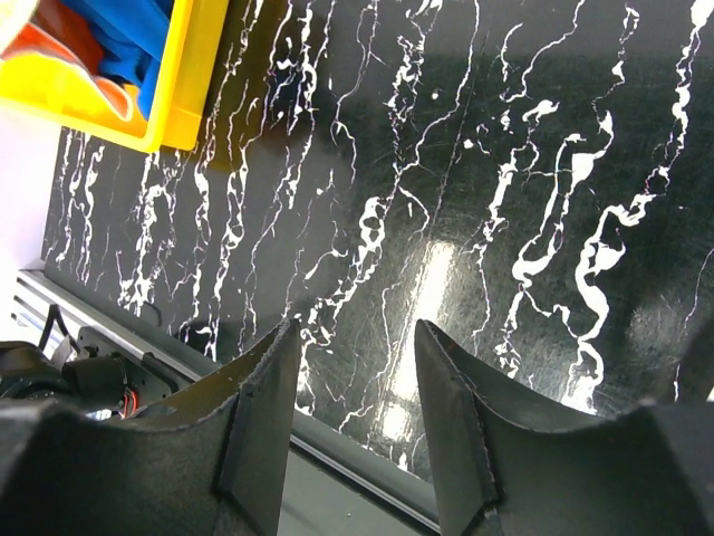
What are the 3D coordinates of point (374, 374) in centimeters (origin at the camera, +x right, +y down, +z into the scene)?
(1.1, 8.4, 36.1)

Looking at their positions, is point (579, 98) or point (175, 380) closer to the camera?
point (579, 98)

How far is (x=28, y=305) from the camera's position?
2.171ft

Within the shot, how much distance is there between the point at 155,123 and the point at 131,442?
1.438ft

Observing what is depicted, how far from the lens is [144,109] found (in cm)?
47.0

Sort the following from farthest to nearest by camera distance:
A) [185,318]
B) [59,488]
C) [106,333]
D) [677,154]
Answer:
[106,333] > [185,318] > [677,154] > [59,488]

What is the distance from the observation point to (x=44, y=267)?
702 mm

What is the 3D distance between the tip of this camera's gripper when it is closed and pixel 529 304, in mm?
192

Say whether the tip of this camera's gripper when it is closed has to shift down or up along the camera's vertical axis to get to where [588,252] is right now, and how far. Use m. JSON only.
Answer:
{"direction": "up", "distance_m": 0.032}

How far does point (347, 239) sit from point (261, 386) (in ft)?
0.945

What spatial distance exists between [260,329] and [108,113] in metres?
0.364

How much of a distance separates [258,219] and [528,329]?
0.875 ft

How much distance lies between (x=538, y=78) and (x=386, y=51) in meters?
0.127

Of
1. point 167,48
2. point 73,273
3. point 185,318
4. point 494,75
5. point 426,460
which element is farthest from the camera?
point 73,273

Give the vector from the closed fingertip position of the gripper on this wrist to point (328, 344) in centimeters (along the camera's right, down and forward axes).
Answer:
(-2.7, 4.3, 23.5)

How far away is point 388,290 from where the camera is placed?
13.98 inches

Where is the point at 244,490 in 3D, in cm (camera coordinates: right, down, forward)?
(-2.1, 4.0, 7.9)

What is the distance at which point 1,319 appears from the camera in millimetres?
682

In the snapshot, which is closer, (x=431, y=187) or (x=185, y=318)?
(x=431, y=187)

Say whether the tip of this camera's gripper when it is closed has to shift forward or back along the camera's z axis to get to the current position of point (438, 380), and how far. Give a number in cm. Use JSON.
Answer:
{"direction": "back", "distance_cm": 4.4}

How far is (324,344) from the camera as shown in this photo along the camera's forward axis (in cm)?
38.6

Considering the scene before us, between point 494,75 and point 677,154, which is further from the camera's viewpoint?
point 494,75

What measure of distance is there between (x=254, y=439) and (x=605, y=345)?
260mm

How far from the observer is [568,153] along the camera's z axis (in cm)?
28.9

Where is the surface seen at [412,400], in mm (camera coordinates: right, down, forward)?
(40, 100, 344)

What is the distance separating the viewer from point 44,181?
0.663 m

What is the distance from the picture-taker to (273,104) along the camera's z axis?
16.50 inches
